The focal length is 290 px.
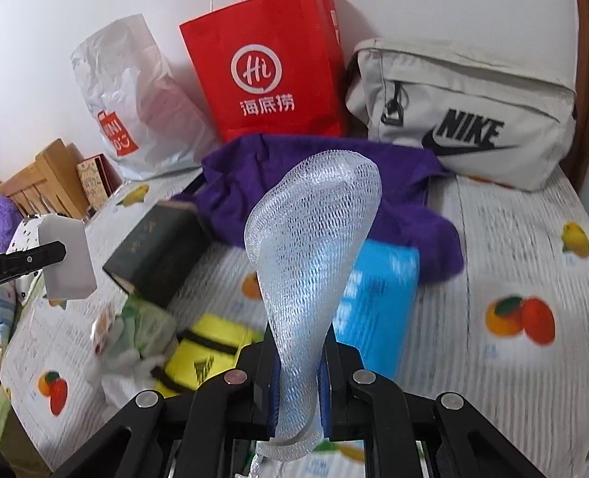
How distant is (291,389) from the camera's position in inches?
3.56

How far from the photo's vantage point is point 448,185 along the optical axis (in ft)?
1.145

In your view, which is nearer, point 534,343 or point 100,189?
point 534,343

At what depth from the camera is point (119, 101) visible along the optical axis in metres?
0.383

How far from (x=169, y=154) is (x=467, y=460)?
0.555 metres

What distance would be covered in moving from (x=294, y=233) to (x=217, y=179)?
0.349 m

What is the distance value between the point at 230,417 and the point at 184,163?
1.677ft

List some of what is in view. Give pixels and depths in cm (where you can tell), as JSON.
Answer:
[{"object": "worktop", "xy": [526, 235], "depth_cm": 26.2}, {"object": "yellow pouch", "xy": [201, 351], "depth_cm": 22.2}, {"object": "dark green book", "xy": [159, 249], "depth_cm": 28.2}, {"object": "crumpled green-white packet", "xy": [140, 332], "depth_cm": 24.2}, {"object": "clear mesh foam sleeve", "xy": [317, 249]}]

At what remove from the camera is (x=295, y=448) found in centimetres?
9.7

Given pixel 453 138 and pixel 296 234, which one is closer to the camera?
pixel 296 234

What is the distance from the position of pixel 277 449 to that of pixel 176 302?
243mm

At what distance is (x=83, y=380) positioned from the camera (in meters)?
0.242

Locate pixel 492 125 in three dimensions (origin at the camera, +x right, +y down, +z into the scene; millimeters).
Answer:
(255, -150, 284)

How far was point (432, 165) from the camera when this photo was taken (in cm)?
33.1

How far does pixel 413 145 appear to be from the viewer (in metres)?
0.367

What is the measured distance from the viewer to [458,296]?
23.6 cm

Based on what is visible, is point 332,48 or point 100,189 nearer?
point 332,48

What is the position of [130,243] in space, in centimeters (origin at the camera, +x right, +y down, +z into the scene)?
(-19.1, 0.4, 29.6)
